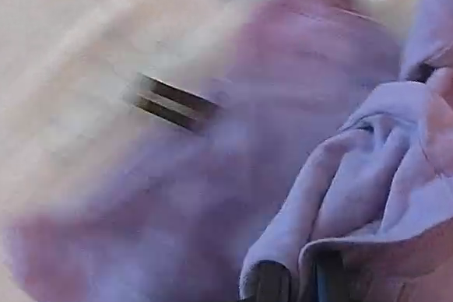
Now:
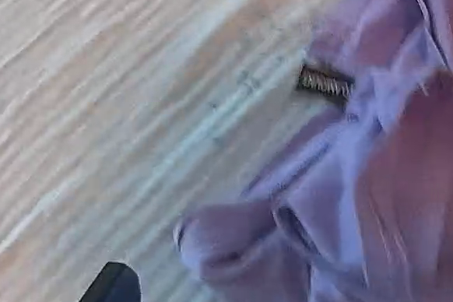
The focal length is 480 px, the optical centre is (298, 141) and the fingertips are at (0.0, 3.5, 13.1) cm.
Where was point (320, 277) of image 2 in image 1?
[132, 290]
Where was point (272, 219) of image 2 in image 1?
[91, 233]
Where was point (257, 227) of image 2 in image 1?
[76, 240]
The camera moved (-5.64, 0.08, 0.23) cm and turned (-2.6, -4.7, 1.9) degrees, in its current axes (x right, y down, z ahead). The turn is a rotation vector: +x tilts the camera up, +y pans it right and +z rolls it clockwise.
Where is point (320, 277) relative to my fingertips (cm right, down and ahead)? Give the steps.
Same point in image 1: (132, 290)
Lens distortion: too large to triangulate
Estimated depth ≈ 18.6 cm
Right of the camera = (x - centre x) * depth / focal length = (320 - 298) * 18.6 / 480 = 0.9 cm
Down from the camera = (y - centre y) * depth / focal length = (277 - 141) * 18.6 / 480 = 5.3 cm
From the fingertips = (right, down, depth) - fingertips = (0.9, 5.3, 18.6) - (0.0, 3.5, 13.1) = (0.9, 1.8, 5.5) cm
If I closed now, would that point be between the fingertips? no
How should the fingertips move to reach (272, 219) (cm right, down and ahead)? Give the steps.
Same point in image 1: (91, 233)
Lens distortion: too large to triangulate
Estimated depth ≈ 19.2 cm
Right of the camera = (x - centre x) * depth / focal length = (272 - 298) * 19.2 / 480 = -1.0 cm
Down from the camera = (y - centre y) * depth / focal length = (219 - 141) * 19.2 / 480 = 3.1 cm
From the fingertips = (right, down, depth) - fingertips = (-1.0, 3.1, 19.2) - (0.0, 3.5, 13.1) = (-1.0, -0.4, 6.1) cm
If I closed now, would that point be between the fingertips? no
